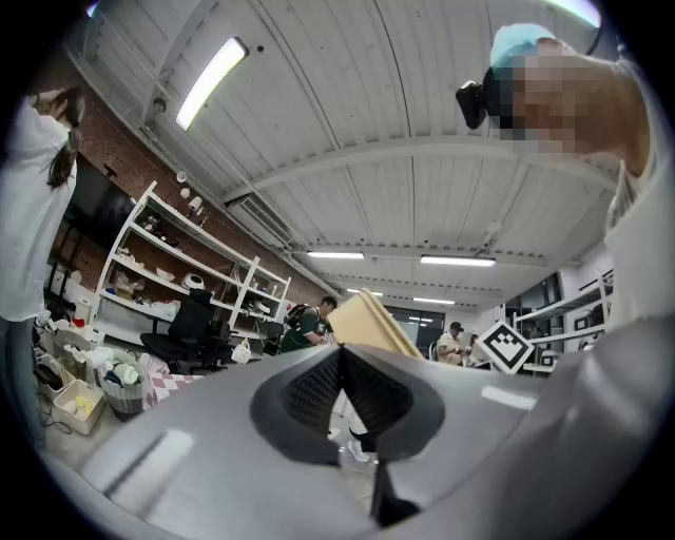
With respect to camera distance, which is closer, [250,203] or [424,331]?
[250,203]

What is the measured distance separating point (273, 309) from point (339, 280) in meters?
2.530

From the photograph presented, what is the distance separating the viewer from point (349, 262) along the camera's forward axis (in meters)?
4.140

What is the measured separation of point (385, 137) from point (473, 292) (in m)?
4.537

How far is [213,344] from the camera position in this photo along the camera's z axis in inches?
61.11

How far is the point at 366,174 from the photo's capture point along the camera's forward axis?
1.690 meters

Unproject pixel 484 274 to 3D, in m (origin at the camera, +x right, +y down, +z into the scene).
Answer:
(3.307, 0.145, 2.874)

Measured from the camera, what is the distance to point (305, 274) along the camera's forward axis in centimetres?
473.4

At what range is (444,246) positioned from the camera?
2434mm

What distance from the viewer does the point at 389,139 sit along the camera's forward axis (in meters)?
1.213

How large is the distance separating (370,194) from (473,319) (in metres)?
6.089

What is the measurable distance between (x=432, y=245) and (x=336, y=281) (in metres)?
3.364

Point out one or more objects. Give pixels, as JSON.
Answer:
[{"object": "tray", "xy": [363, 323]}]

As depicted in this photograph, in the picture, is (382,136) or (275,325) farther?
(275,325)

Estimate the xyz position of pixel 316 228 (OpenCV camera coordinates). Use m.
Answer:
(-0.431, -0.783, 3.033)

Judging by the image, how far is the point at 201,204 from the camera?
2.157 meters

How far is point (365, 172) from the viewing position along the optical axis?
5.471 ft

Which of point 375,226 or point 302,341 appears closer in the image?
point 302,341
